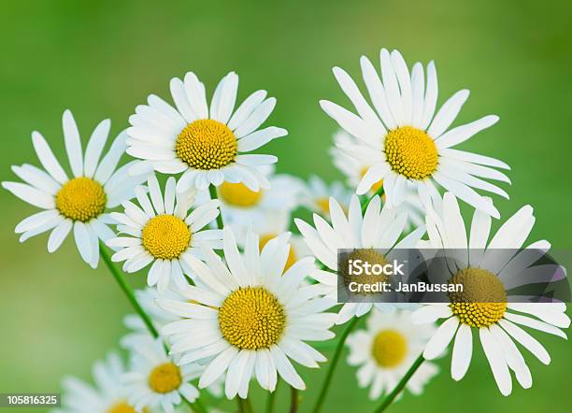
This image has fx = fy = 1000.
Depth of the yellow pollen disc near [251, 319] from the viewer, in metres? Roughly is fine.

0.23 metres

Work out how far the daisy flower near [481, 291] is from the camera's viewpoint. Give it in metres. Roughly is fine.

0.23 metres

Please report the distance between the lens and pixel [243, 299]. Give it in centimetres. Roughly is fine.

23 centimetres

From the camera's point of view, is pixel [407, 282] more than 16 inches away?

No

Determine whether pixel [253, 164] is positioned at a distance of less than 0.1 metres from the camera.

No

